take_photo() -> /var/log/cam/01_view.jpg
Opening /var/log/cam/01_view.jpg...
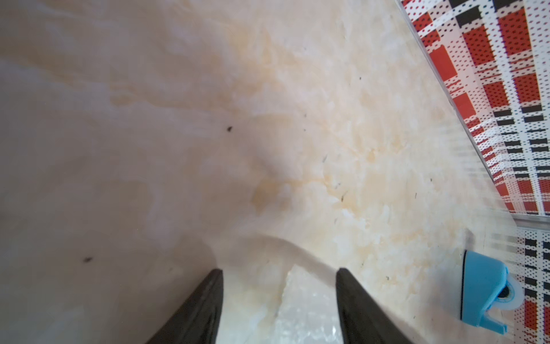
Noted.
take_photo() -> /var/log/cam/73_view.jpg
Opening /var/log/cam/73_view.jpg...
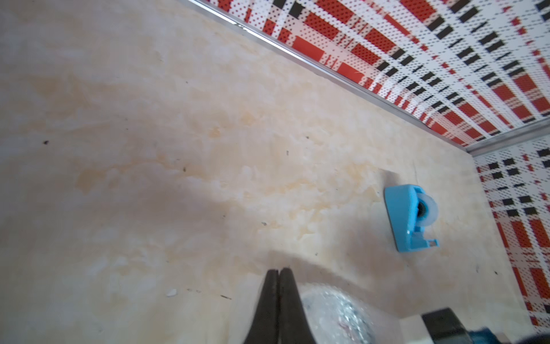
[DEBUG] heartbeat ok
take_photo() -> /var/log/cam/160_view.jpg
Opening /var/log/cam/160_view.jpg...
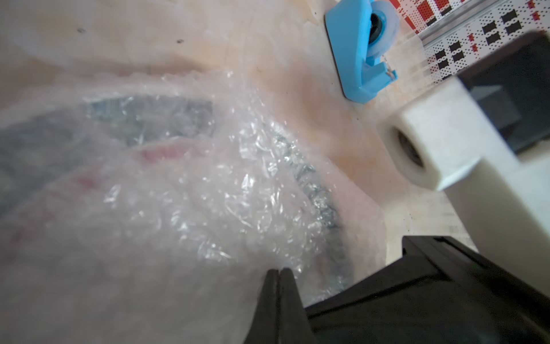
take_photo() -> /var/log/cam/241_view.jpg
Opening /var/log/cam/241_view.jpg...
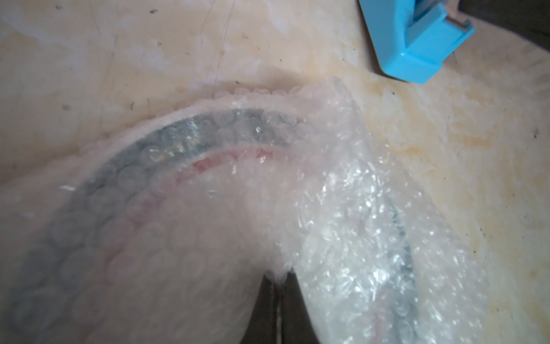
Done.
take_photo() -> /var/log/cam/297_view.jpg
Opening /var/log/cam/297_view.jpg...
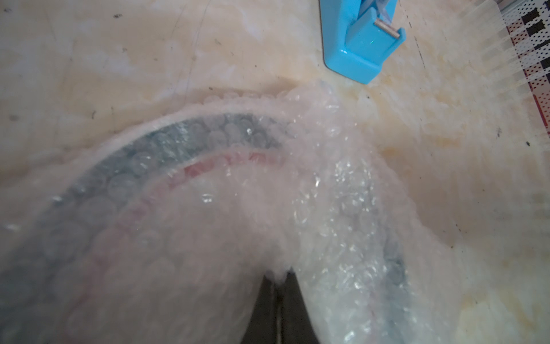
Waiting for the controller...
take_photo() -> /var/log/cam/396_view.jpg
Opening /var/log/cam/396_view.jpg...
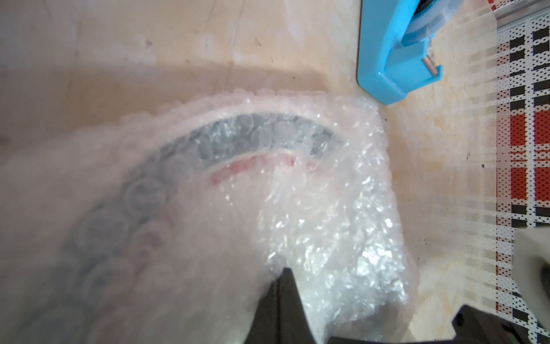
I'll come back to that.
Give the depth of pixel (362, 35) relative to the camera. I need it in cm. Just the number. 14.8
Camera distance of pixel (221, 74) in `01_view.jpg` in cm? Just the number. 10.2
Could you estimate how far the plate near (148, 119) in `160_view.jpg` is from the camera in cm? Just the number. 8.2
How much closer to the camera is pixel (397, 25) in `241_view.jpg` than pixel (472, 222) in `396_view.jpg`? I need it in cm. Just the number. 18.3
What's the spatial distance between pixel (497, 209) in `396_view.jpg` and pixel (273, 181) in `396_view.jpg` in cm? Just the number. 63.3
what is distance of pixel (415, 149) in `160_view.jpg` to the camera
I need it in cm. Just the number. 7.2
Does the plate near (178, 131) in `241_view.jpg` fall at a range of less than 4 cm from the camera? No
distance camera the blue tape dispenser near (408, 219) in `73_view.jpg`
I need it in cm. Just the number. 29.7
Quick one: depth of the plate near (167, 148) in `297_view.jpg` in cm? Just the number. 9.4
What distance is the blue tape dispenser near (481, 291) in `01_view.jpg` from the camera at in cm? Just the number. 28.1
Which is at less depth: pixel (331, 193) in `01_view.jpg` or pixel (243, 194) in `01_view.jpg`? pixel (243, 194) in `01_view.jpg`
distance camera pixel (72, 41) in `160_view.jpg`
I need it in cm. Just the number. 7.5
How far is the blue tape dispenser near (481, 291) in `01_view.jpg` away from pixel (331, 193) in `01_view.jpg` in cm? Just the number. 32.9
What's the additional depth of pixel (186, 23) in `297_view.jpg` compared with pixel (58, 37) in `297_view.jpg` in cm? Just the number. 2.7
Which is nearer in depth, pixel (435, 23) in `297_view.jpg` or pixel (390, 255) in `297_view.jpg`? pixel (390, 255) in `297_view.jpg`
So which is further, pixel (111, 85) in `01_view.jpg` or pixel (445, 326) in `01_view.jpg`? pixel (445, 326) in `01_view.jpg`
